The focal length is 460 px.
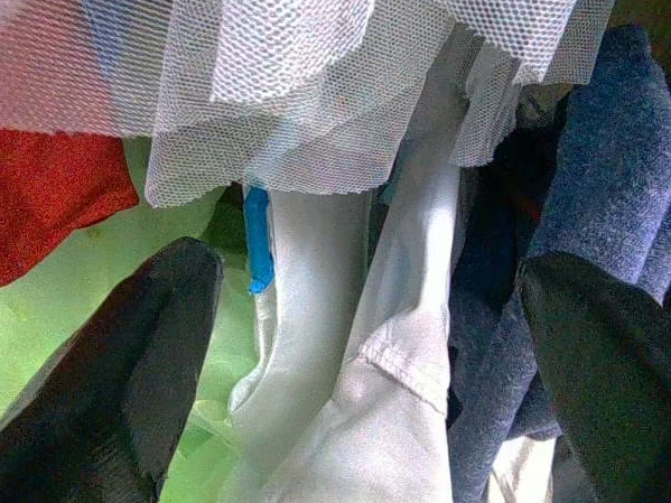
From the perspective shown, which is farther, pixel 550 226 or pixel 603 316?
pixel 550 226

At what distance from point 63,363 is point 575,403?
83 millimetres

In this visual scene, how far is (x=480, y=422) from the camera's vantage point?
6.86 inches

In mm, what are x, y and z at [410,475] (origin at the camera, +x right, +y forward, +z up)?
(23, 141, -69)

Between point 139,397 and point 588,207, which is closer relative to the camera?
point 139,397

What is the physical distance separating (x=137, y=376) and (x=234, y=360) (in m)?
0.217

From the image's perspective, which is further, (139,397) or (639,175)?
(639,175)

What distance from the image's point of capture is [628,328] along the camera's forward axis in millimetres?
68

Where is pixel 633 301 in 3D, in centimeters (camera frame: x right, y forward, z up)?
(4.8, 7.4, -0.8)

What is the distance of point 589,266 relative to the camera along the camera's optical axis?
0.089m

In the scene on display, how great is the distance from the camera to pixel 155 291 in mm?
73

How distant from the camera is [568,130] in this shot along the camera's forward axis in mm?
153

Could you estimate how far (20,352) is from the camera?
27.1 cm

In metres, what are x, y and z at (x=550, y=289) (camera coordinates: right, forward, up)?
(0.042, 0.089, -0.007)

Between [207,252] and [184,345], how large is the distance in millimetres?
23

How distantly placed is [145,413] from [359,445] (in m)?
0.098

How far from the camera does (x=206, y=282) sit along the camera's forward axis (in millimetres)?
91

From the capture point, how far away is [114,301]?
0.071 m

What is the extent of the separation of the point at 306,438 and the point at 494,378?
73 millimetres

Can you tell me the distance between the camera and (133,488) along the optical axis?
63mm

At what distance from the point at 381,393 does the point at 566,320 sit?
8.4 centimetres
